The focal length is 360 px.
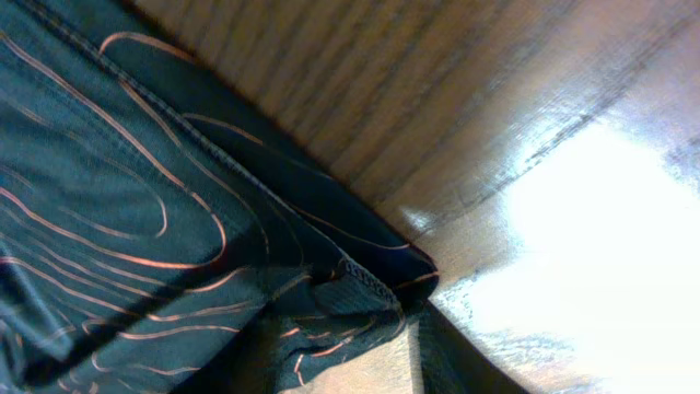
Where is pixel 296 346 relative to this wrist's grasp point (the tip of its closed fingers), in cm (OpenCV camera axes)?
(-1.6, 1.4, 2.0)

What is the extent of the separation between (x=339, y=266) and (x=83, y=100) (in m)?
0.080

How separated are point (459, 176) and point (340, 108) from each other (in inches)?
1.21

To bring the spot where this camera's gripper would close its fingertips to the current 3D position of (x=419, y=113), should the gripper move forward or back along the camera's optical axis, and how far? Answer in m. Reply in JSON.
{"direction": "back", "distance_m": 0.020}

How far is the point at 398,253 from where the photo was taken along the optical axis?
3.67 inches

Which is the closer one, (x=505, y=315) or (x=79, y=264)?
(x=505, y=315)

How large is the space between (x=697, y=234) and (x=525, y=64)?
5.4cm

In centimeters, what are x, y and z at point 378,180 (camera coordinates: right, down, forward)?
(0.8, -0.4, 8.5)

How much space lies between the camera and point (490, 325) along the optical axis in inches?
4.03

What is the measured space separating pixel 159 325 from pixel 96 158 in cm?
7.1

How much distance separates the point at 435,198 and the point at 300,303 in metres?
0.053

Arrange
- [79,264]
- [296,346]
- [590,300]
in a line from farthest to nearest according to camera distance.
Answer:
[79,264] → [296,346] → [590,300]

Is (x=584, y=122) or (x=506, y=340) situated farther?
(x=506, y=340)

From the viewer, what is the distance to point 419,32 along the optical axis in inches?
2.64

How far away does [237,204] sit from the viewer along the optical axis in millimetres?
97

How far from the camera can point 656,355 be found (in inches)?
3.70

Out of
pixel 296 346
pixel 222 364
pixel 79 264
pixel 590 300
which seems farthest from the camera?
pixel 79 264

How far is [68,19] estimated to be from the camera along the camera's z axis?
82 mm

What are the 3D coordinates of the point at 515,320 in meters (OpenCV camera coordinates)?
(0.047, 0.035, 0.099)

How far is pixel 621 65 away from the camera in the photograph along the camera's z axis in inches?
2.45

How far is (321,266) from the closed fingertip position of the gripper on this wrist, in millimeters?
17

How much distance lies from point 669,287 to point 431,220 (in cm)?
5.7

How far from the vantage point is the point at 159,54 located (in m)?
0.080

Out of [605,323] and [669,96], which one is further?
[605,323]

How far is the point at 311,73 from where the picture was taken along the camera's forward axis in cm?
7.6

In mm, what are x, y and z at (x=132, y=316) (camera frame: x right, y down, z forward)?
(-86, 49, 142)

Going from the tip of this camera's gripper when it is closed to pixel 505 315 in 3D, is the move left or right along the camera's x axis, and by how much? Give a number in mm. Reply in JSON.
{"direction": "right", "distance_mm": 45}
